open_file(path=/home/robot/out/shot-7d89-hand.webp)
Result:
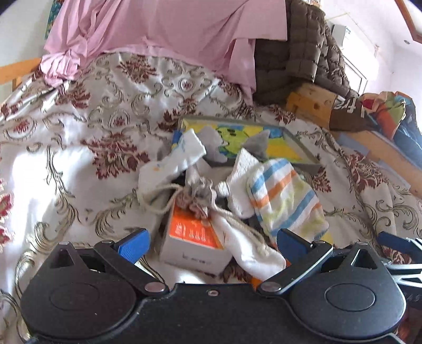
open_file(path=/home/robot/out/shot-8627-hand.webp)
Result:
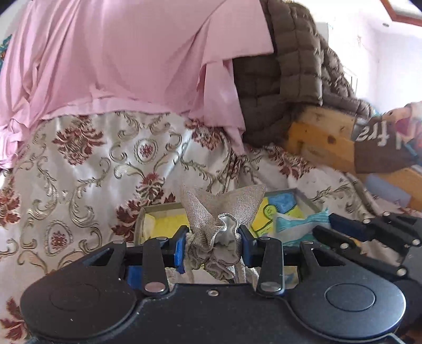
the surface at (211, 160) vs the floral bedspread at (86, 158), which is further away The surface at (211, 160)
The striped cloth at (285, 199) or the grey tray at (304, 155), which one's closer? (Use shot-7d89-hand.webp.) The striped cloth
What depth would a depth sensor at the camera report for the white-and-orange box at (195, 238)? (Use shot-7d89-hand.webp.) 20.4 cm
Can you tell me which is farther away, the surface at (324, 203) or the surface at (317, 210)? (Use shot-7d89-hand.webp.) The surface at (324, 203)
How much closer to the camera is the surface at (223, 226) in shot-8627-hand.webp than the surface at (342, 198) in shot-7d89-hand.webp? 28.5 cm
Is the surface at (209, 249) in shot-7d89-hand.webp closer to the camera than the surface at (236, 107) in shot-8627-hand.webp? Yes
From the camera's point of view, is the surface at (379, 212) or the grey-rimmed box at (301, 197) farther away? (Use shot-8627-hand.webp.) The grey-rimmed box at (301, 197)
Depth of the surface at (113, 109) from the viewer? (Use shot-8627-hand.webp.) 51.1 cm
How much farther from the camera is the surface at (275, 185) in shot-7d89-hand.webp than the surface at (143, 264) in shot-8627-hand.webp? 19.2 cm
